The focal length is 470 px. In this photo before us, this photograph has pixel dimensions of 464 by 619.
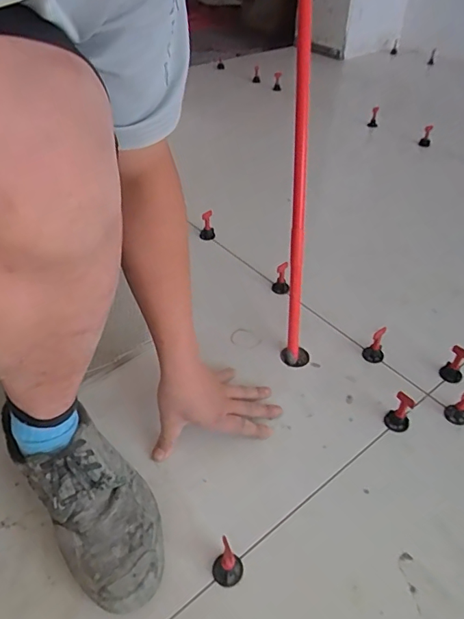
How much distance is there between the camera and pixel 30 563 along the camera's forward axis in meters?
0.482

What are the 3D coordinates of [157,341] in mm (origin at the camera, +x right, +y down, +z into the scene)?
(-82, 35, 523)

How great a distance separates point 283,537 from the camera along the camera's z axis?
501 mm

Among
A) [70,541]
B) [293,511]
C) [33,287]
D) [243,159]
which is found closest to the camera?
[33,287]

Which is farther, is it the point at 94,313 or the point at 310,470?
the point at 310,470

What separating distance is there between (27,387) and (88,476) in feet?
0.459

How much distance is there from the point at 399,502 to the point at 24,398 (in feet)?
1.329

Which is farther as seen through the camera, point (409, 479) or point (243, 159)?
point (243, 159)

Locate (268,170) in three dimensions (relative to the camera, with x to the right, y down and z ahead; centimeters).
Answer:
(12.1, -45.8, 156.2)

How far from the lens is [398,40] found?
5.567 feet

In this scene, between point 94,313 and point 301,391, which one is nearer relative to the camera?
point 94,313

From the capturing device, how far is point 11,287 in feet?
0.857

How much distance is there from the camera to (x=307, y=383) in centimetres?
65.3

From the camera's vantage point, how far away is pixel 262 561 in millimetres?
484

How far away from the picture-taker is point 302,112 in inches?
22.46

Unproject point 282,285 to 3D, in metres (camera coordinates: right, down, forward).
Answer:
(0.085, -0.041, 0.789)

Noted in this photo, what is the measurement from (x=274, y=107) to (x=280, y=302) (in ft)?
3.159

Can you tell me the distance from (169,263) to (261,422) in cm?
24.4

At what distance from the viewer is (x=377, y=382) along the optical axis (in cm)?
64.1

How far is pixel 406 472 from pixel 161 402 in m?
0.296

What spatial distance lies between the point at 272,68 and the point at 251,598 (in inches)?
59.48

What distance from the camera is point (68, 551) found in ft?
1.500

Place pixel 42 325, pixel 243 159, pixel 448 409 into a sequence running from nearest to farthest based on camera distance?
1. pixel 42 325
2. pixel 448 409
3. pixel 243 159
